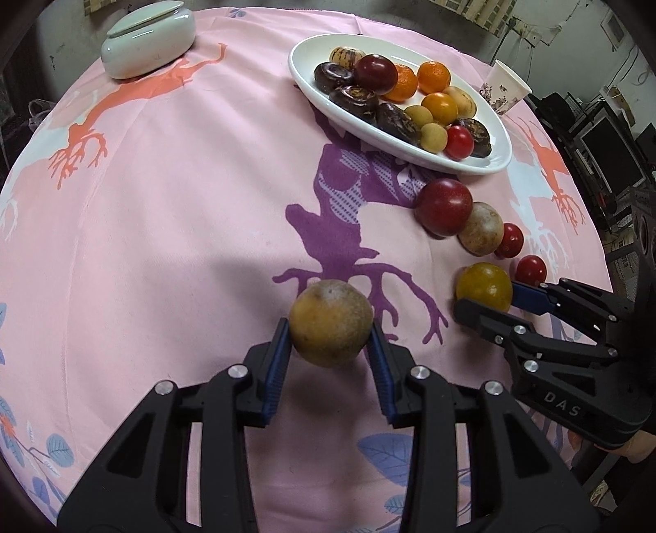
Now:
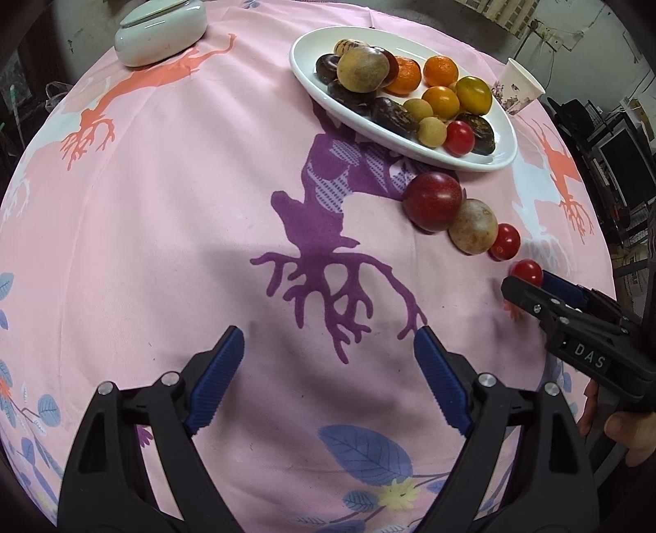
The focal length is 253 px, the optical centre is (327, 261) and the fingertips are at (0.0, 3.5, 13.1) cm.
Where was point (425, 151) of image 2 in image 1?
[431, 157]
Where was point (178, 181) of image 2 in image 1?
[183, 197]
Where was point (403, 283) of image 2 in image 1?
[423, 289]
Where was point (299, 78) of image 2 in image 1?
[301, 88]
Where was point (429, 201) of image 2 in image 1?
[443, 208]
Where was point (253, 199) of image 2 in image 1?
[268, 214]
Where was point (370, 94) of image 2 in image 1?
[371, 102]
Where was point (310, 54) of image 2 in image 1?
[307, 62]
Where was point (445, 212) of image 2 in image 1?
[458, 218]
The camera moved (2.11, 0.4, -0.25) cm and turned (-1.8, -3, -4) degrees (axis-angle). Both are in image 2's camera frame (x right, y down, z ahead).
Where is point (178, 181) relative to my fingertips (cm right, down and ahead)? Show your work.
In image 1: (183, 197)
Lens distortion: too large to triangulate
Depth by eye ~ 14.9 cm
Right of the camera ~ -10.6 cm
Down from the camera ~ -5.7 cm
Offset = (right, down, depth) - fingertips = (-10.6, -5.7, 14.9) - (0.0, 3.5, 13.1) = (-10.6, -9.2, 1.8) cm
Between the fingers? no
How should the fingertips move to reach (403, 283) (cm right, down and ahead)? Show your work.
In image 1: (423, 289)
Lens distortion: too large to triangulate
Depth by eye ~ 15.6 cm
Right of the camera = (x - centre x) * depth / focal length = (403 - 327) * 15.6 / 253 = 4.7 cm
Down from the camera = (y - centre y) * depth / focal length = (283 - 261) * 15.6 / 253 = 1.4 cm
Offset = (right, down, depth) - fingertips = (4.7, 1.4, 15.6) - (0.0, 3.5, 13.1) = (4.7, -2.1, 2.5) cm
Between the fingers? no
